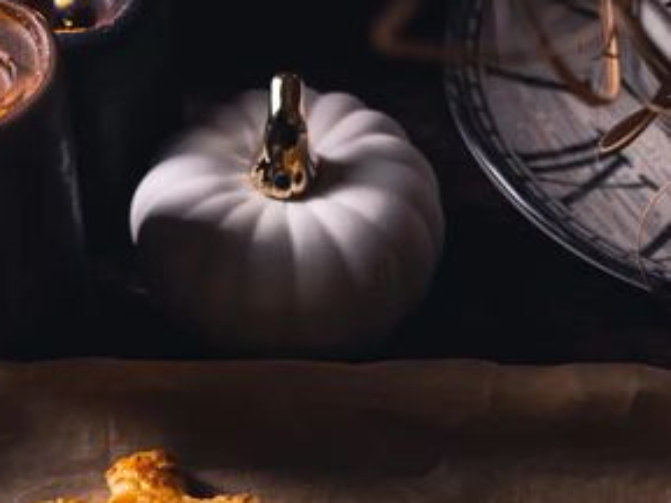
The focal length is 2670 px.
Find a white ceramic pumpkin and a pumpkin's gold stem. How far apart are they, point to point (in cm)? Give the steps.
White ceramic pumpkin: pixel (290, 224), depth ≈ 80.5 cm
Pumpkin's gold stem: pixel (285, 145), depth ≈ 80.3 cm
Offset across the image ≈ 2.4 cm
Depth offset = 80.5 - 80.3 = 0.2 cm
Straight-line distance = sqrt(offset across the image^2 + depth offset^2) = sqrt(2.4^2 + 0.2^2) = 2.4 cm
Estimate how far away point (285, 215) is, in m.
0.807
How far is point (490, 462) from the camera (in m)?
0.798
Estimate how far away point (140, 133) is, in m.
0.843
